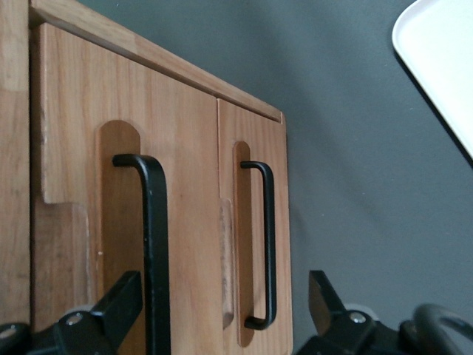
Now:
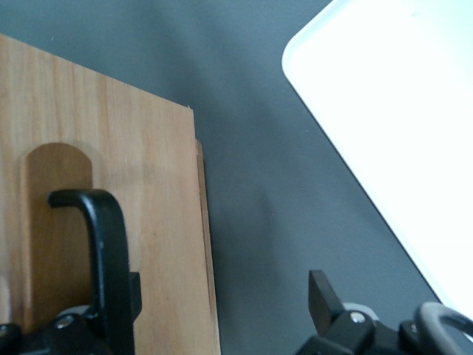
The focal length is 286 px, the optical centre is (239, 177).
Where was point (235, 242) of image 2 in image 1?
[319, 219]
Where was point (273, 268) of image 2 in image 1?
[361, 248]
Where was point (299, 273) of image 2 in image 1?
[392, 254]
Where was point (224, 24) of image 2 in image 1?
out of view
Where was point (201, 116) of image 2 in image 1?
[288, 88]
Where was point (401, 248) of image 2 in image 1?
out of view
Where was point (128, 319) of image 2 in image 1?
on the gripper
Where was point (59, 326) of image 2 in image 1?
on the gripper
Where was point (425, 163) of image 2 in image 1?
out of view
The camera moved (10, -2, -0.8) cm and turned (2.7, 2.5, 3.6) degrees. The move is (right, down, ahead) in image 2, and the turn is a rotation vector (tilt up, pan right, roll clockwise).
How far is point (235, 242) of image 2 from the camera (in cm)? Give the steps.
In image 1: (319, 219)
Lens distortion: small
Corrected for the turn = (319, 219) rotated by (-2.7, -2.5, -3.6) degrees = (309, 228)
Shift in x = 309 - 235 = 74 px
Pixels from centre = 309 - 239 = 70 px
Depth = (focal length · move right - pixels from centre · move ahead) / shift = (286 · 10 - 70 · (-0.8)) / 74 = (2860 - (-56)) / 74 = 2916 / 74 = 39.4 cm
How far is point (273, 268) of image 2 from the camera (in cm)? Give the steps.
In image 1: (361, 248)
Lens distortion: small
Corrected for the turn = (361, 248) rotated by (-2.7, -2.5, -3.6) degrees = (352, 254)
Shift in x = 352 - 273 = 79 px
Pixels from centre = 352 - 239 = 113 px
Depth = (focal length · move right - pixels from centre · move ahead) / shift = (286 · 10 - 113 · (-0.8)) / 79 = (2860 - (-90.4)) / 79 = 2950.4 / 79 = 37.3 cm
